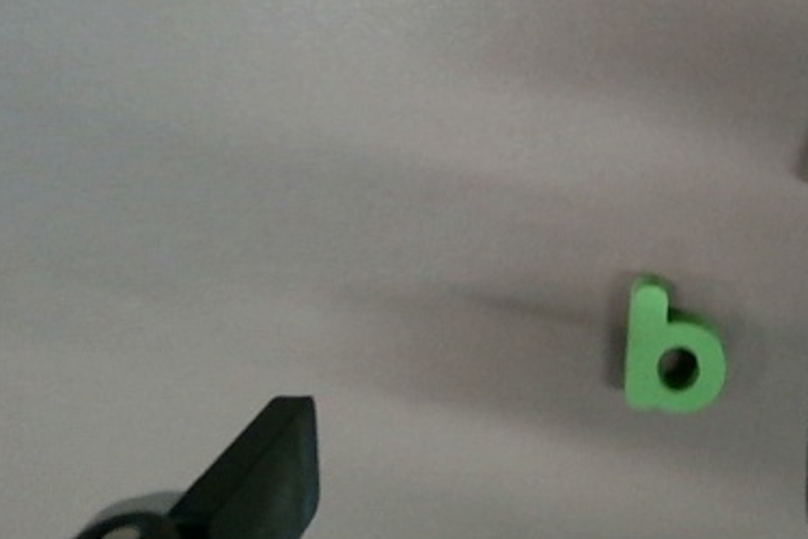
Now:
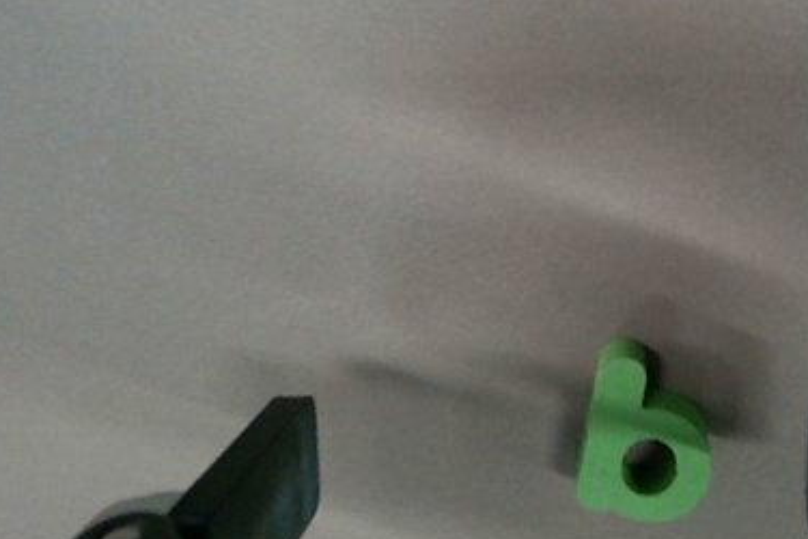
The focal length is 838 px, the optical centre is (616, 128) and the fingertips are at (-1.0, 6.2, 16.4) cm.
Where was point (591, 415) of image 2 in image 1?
[629, 333]
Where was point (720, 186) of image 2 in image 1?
[704, 148]
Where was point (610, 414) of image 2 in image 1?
[643, 331]
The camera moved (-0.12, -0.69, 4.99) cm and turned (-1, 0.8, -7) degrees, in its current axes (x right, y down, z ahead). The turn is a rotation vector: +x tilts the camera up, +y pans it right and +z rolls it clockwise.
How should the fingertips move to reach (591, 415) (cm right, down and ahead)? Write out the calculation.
Same point in image 1: (629, 333)
Lens distortion: small
Without the rotation = (629, 333) rotated by (1, -0.8, 7) degrees = (593, 317)
Shift in y = 317 - 415 = -98 px
Pixels from centre = 317 - 128 = 189 px
Depth = (focal length * move down - pixels from centre * move ahead) / shift = (838 * (-0.69) - 189 * 4.99) / (-98) = (-578.22 - 943.11) / (-98) = -1521.33 / (-98) = 15.5 cm
Right of the camera = (x - centre x) * depth / focal length = (591 - 616) * 15.5 / 838 = -0.5 cm
Down from the camera = (y - centre y) * depth / focal length = (415 - 128) * 15.5 / 838 = 5.3 cm
From the fingertips = (right, down, depth) - fingertips = (-0.5, 5.3, 15.5) - (-1.0, 6.2, 16.4) = (0.5, -0.9, -0.9) cm
Would the fingertips close on that exact spot? yes
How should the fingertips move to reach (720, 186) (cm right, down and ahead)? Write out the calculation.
Same point in image 1: (704, 148)
Lens distortion: small
Without the rotation = (704, 148) rotated by (1, -0.8, 7) degrees = (690, 143)
Shift in y = 143 - 186 = -43 px
Pixels from centre = 143 - 128 = 15 px
Depth = (focal length * move down - pixels from centre * move ahead) / shift = (838 * (-0.69) - 15 * 4.99) / (-43) = (-578.22 - 74.85) / (-43) = -653.07 / (-43) = 15.2 cm
Right of the camera = (x - centre x) * depth / focal length = (720 - 616) * 15.2 / 838 = 1.9 cm
Down from the camera = (y - centre y) * depth / focal length = (186 - 128) * 15.2 / 838 = 1.1 cm
From the fingertips = (right, down, depth) - fingertips = (1.9, 1.1, 15.2) - (-1.0, 6.2, 16.4) = (2.9, -5.1, -1.2) cm
Would the fingertips close on that exact spot? no
